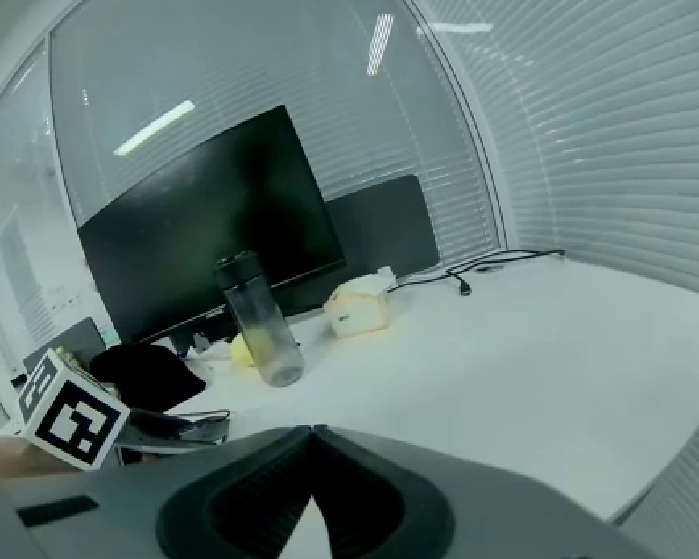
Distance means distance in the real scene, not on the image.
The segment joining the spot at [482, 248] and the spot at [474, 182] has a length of eighteen centimetres.
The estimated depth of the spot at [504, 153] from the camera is fifty-seven centimetres.
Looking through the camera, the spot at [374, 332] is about forty-one centimetres away.
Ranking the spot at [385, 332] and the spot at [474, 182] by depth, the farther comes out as the spot at [474, 182].
